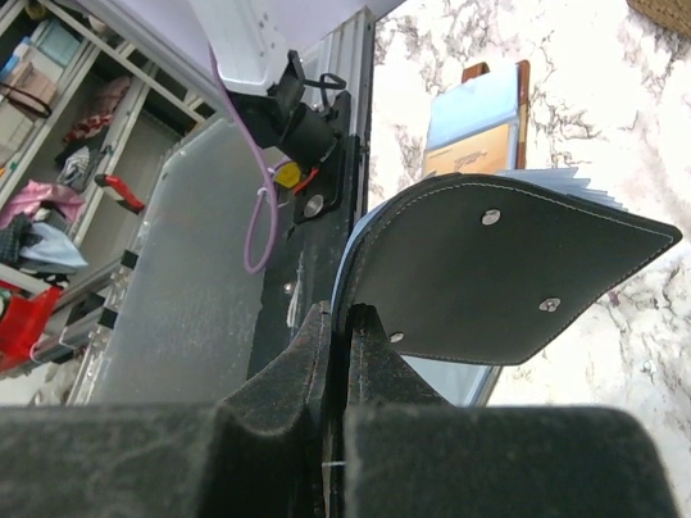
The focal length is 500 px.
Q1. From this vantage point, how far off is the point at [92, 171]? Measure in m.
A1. about 2.366 m

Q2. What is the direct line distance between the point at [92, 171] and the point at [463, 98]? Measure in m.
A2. about 2.298 m

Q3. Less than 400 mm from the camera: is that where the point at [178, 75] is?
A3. no

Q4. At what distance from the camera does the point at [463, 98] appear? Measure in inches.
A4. about 18.7 in

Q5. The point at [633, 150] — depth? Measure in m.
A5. about 0.339 m

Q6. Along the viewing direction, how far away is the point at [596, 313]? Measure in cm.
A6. about 30.6 cm

